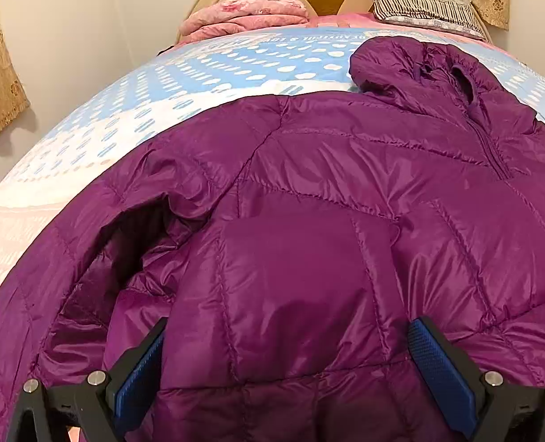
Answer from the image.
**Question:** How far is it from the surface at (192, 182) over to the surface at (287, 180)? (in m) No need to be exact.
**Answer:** 0.05

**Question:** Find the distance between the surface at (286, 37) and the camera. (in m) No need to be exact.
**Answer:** 0.65

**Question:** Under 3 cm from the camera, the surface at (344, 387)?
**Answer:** nope

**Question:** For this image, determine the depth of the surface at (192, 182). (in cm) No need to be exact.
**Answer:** 14

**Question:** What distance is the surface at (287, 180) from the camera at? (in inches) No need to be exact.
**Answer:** 6

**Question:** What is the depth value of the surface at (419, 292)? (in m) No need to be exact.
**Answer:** 0.09

